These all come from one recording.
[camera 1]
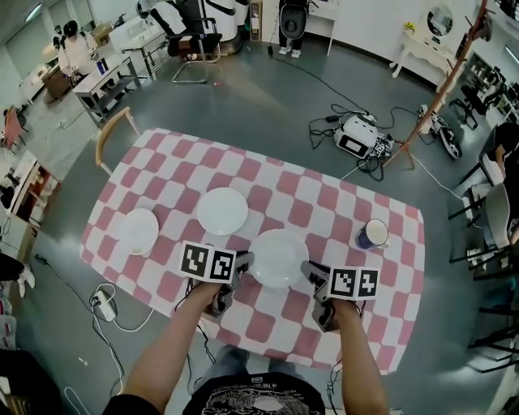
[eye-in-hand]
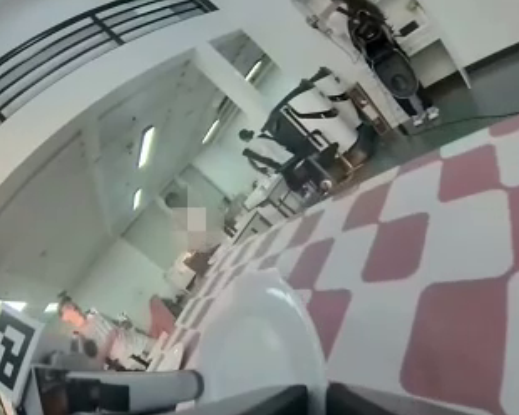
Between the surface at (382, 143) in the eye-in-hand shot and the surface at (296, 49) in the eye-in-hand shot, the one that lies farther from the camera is the surface at (296, 49) in the eye-in-hand shot.
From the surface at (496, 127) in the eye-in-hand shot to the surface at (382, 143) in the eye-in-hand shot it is 2.75 metres.
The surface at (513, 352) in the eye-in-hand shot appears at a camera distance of 0.07 metres.
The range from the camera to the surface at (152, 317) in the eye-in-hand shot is 4.26 metres.
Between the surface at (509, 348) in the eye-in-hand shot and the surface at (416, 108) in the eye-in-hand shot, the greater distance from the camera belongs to the surface at (416, 108) in the eye-in-hand shot.
